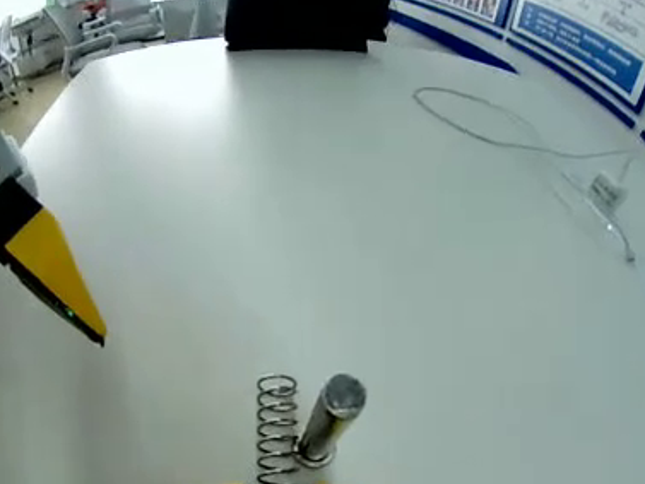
From the camera, how far is the metal pin at pixel (331,414), in meters? Reply in plain English.
Answer: That's 0.078 metres.
Estimate the camera's range to the spring at pixel (274,443). (Unit: meters) Reply in plain English.
Answer: That's 0.119 metres.
The spot at (289,295) nearer to the lens than the spot at (82,383)? Reply YES or NO.
Answer: NO
Quick one: the spot at (378,243) or the spot at (550,122), which is farther out from the camera? Reply in plain English.
Answer: I think the spot at (550,122).
